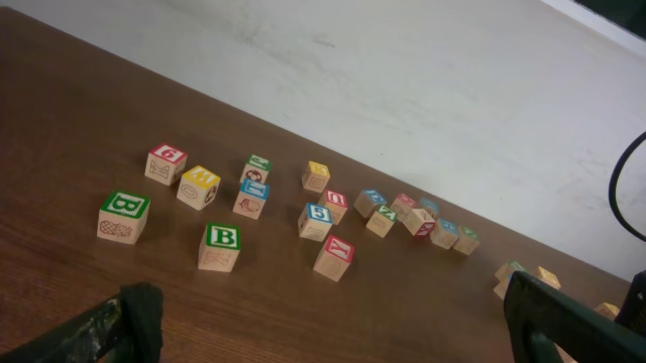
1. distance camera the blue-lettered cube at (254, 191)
approx. 36.3 centimeters
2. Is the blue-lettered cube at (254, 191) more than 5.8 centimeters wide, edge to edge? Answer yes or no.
no
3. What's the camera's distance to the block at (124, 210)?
approx. 26.6 centimeters
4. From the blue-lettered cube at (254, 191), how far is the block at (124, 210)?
approx. 13.1 centimeters
